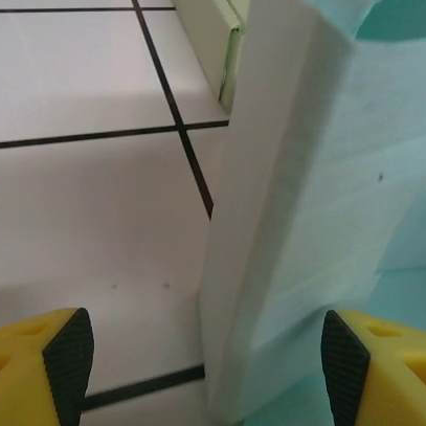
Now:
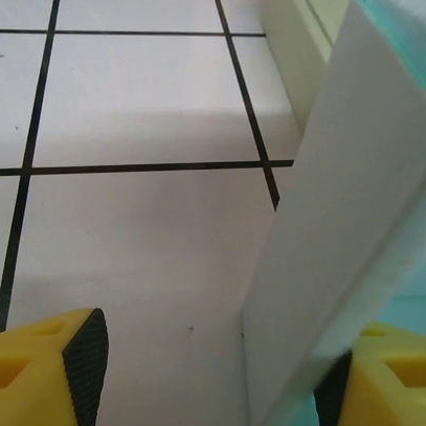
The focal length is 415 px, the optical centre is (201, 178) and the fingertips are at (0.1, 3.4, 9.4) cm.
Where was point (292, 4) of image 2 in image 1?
out of view
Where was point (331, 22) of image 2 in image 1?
out of view
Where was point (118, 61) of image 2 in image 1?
[25, 39]
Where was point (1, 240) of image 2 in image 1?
out of view
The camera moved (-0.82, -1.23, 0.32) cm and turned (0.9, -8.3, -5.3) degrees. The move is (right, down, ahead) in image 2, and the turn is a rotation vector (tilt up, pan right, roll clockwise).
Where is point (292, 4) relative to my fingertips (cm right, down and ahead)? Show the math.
Match in image 1: out of view, so can't triangulate
Depth ~ 19.8 cm
Right of the camera = (x - centre x) * depth / focal length = (292 - 201) * 19.8 / 415 = 4.3 cm
Down from the camera = (y - centre y) * depth / focal length = (4 - 178) * 19.8 / 415 = -8.3 cm
Offset = (right, down, depth) - fingertips = (4.3, -8.3, 19.8) - (0.1, 3.4, 9.4) = (4.2, -11.7, 10.4) cm
Would closing now pinch that exact spot? no
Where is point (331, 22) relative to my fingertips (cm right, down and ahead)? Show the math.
Match in image 1: out of view, so can't triangulate
Depth ~ 18.3 cm
Right of the camera = (x - centre x) * depth / focal length = (331 - 201) * 18.3 / 415 = 5.7 cm
Down from the camera = (y - centre y) * depth / focal length = (22 - 178) * 18.3 / 415 = -6.9 cm
Offset = (right, down, depth) - fingertips = (5.7, -6.9, 18.3) - (0.1, 3.4, 9.4) = (5.6, -10.3, 8.9) cm
Would closing now pinch that exact spot? no
